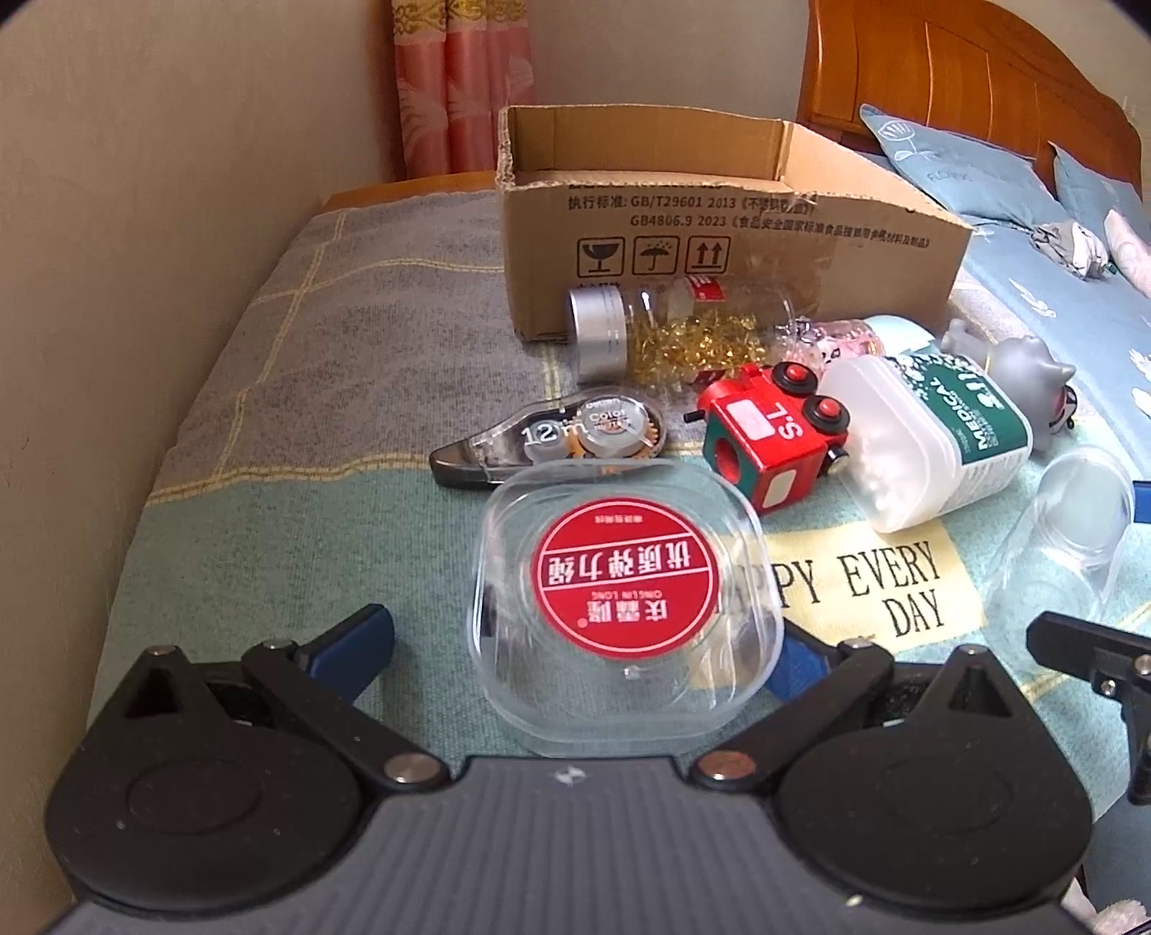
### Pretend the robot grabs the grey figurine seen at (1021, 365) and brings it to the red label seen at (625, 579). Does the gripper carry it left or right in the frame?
left

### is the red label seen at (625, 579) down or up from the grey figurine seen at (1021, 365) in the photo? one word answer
down

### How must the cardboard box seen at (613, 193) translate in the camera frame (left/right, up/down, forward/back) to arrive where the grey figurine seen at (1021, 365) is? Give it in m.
right by 0.19 metres, down by 0.06 metres, back by 0.01 metres

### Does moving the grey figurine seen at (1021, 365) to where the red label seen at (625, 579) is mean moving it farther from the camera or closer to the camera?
closer

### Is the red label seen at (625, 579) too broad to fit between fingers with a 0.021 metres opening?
yes

